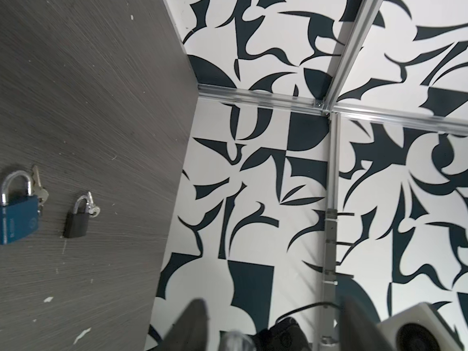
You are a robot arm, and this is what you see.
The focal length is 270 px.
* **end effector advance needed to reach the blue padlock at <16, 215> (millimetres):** 150
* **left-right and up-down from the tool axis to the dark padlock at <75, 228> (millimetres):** 246 left, then 143 down
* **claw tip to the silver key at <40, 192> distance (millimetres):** 321
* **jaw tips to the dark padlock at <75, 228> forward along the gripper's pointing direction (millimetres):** 214
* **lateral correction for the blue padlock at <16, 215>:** left
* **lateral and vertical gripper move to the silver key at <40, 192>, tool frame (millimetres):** 247 left, then 75 down
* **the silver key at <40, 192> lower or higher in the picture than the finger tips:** higher
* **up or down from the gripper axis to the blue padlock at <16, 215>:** down
